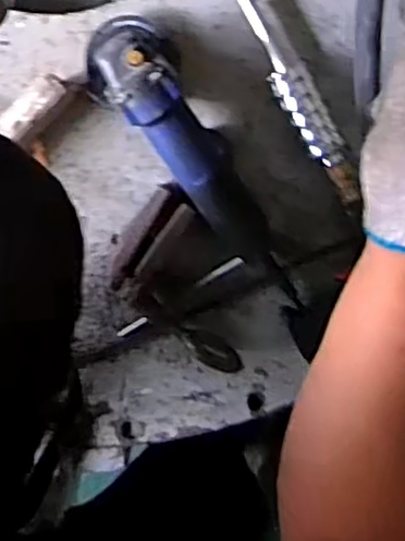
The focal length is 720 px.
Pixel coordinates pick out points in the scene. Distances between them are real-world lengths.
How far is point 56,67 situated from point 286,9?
10.61 inches

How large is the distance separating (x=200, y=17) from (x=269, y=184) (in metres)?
0.204

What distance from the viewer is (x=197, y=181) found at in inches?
28.96

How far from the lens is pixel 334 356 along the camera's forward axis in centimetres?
45.6

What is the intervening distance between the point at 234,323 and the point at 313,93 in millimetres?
269

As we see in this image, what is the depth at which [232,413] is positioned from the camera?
0.855m

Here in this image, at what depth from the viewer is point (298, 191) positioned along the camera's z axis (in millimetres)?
812

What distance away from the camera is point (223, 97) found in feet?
2.594

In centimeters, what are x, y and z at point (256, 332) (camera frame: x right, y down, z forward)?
(6.0, 6.6, 82.7)

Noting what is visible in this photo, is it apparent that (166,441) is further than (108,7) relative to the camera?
Yes

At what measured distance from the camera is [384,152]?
37.2cm

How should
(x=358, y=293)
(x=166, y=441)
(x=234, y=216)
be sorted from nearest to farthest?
1. (x=358, y=293)
2. (x=234, y=216)
3. (x=166, y=441)

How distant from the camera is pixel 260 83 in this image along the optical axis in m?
0.770

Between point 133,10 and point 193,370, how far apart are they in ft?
1.345

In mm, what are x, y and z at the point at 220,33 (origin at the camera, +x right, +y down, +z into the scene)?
(20, -261, 768)

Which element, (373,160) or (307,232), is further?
(307,232)

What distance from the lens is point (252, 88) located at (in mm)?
776

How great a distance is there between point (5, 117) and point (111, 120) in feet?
0.393

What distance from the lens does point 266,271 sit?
2.636 feet

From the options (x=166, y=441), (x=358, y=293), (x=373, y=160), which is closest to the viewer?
(x=373, y=160)

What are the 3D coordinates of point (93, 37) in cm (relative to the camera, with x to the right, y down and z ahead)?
(-12.0, -25.4, 76.3)

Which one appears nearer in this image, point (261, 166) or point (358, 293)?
point (358, 293)

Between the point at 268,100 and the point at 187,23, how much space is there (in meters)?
0.125
